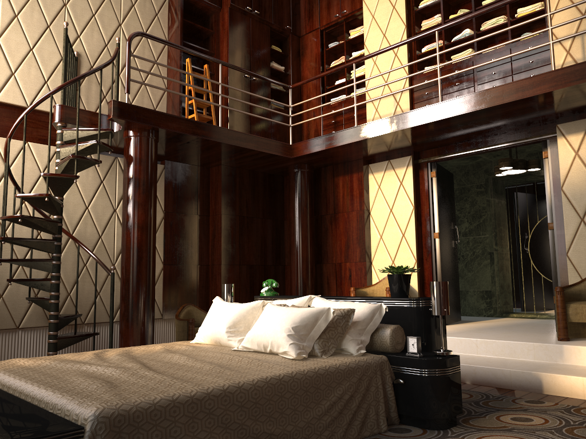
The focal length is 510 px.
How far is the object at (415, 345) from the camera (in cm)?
270.9
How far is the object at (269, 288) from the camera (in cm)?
403.2
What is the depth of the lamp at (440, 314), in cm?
274.5
